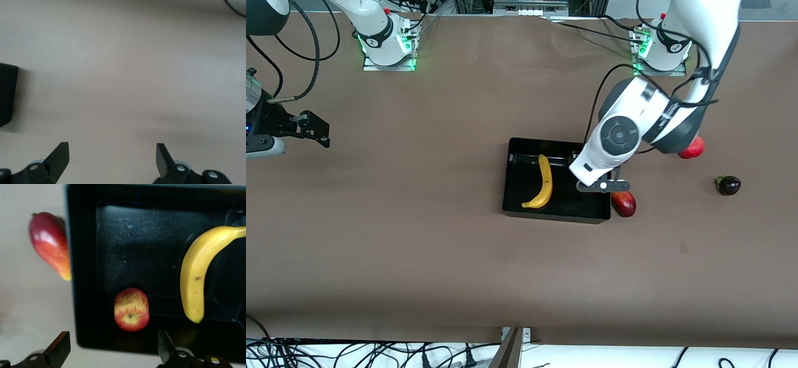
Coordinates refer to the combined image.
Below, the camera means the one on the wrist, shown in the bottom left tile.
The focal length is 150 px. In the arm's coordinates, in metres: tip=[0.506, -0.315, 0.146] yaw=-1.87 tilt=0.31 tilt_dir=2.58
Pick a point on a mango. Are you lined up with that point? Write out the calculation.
Mango: at (49, 245)
Spot straight below the gripper: (124, 280)
Gap right in the image ≈ -0.112 m
Gap up in the image ≈ 0.082 m
Image right, in the arm's axes = (cos(yaw), sin(yaw)) = (cos(-1.87), sin(-1.87)) = (-0.295, -0.956)
Image up, in the arm's axes = (-sin(yaw), cos(yaw)) = (0.956, -0.295)
Move = gap right × image right + gap up × image up = -0.112 × (-0.295, -0.956) + 0.082 × (0.956, -0.295) = (0.111, 0.083) m
New position = tip + move = (0.506, -0.315) + (0.111, 0.083) = (0.617, -0.232) m
Length of the move = √(0.111² + 0.083²) = 0.139 m
Lined up (within 0.02 m)? 0.139 ≥ 0.02, so no
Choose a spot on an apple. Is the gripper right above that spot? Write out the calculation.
Apple: at (132, 309)
Spot straight below the gripper: (124, 280)
Gap right in the image ≈ 0.016 m
Gap up in the image ≈ -0.025 m
Image right, in the arm's axes = (cos(yaw), sin(yaw)) = (cos(-1.87), sin(-1.87)) = (-0.295, -0.956)
Image up, in the arm's axes = (-sin(yaw), cos(yaw)) = (0.956, -0.295)
Move = gap right × image right + gap up × image up = 0.016 × (-0.295, -0.956) + (-0.025) × (0.956, -0.295) = (-0.029, -0.008) m
New position = tip + move = (0.506, -0.315) + (-0.029, -0.008) = (0.477, -0.323) m
Length of the move = √((-0.029)² + (-0.008)²) = 0.030 m
Lined up (within 0.02 m)? 0.030 ≥ 0.02, so no
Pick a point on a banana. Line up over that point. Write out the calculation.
Banana: at (198, 272)
Spot straight below the gripper: (124, 280)
Gap right in the image ≈ 0.125 m
Gap up in the image ≈ 0.031 m
Image right, in the arm's axes = (cos(yaw), sin(yaw)) = (cos(-1.87), sin(-1.87)) = (-0.295, -0.956)
Image up, in the arm's axes = (-sin(yaw), cos(yaw)) = (0.956, -0.295)
Move = gap right × image right + gap up × image up = 0.125 × (-0.295, -0.956) + 0.031 × (0.956, -0.295) = (-0.007, -0.129) m
New position = tip + move = (0.506, -0.315) + (-0.007, -0.129) = (0.499, -0.444) m
Length of the move = √((-0.007)² + (-0.129)²) = 0.129 m
Lined up to begin with (within 0.02 m)? 0.129 ≥ 0.02, so no
